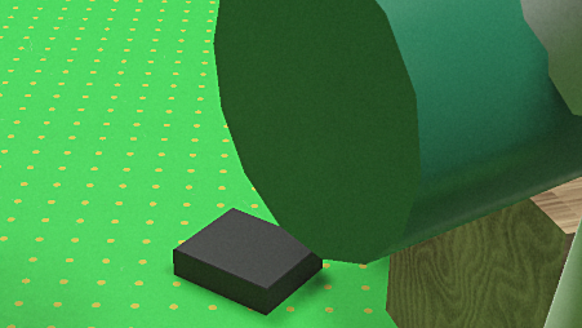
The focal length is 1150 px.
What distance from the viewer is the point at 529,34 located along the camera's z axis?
339 mm

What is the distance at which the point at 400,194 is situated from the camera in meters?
0.332

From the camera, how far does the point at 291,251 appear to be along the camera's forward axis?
2.730ft

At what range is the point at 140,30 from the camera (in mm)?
1232

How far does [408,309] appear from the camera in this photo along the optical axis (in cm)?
77.5

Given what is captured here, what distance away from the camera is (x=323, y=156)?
1.178 ft

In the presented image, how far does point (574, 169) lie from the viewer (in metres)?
0.381
